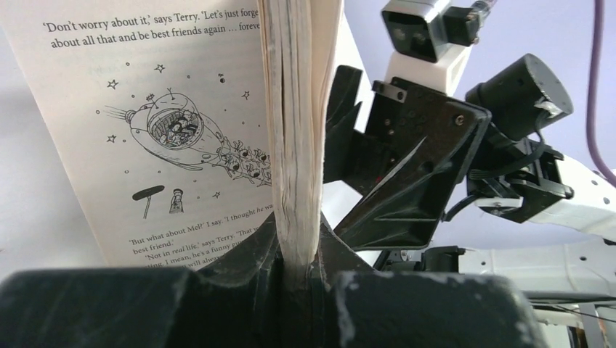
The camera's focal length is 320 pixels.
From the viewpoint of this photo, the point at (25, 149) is 8.8 inches away.
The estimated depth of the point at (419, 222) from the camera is 8.7 inches.
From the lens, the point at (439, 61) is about 8.8 inches away.
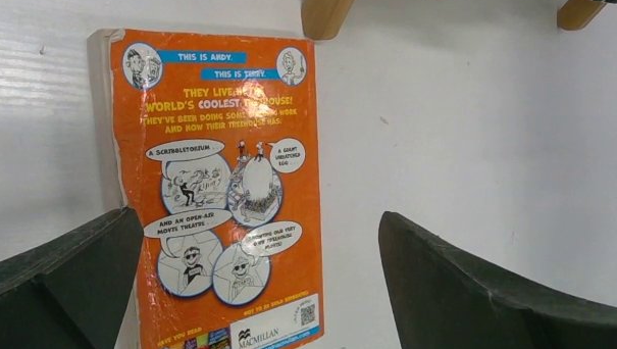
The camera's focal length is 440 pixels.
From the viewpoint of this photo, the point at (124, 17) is 8.9 inches away.
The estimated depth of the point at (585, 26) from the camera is 19.0 inches.
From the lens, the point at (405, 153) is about 14.5 inches away.
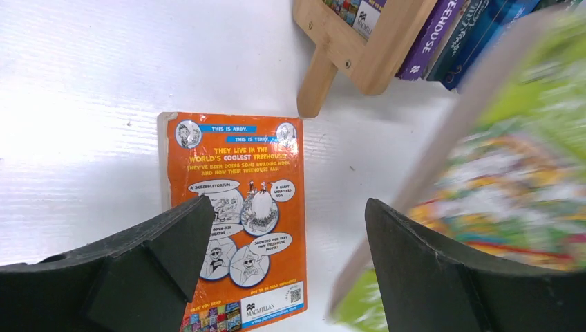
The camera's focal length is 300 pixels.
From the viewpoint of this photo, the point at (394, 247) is 4.0 inches away.
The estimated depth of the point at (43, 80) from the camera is 8.3 inches.
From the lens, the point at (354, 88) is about 14.1 inches away.
